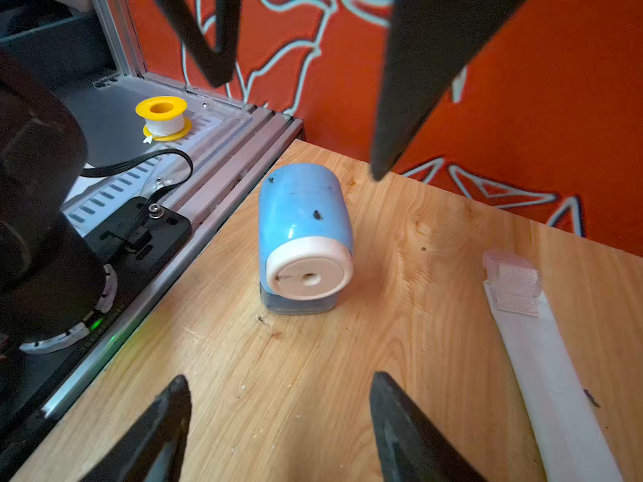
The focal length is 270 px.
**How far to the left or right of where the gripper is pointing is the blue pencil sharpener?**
11 mm to the right

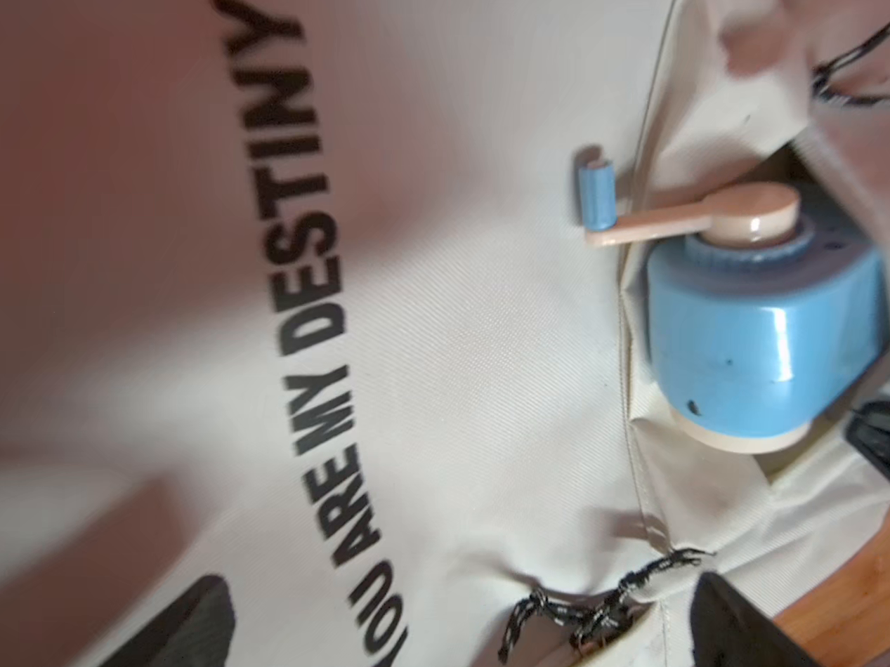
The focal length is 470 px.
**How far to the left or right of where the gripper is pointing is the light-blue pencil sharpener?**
86 mm to the right

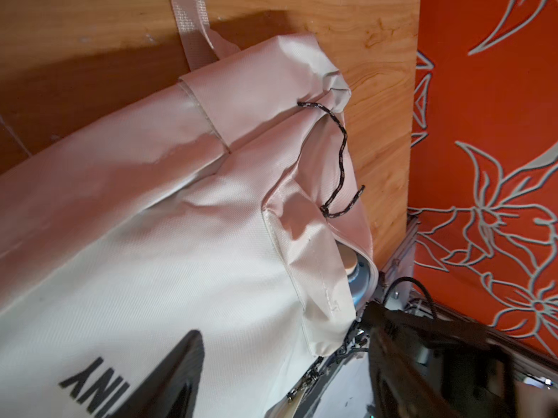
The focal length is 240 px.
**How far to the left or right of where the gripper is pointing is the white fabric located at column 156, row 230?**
77 mm to the left

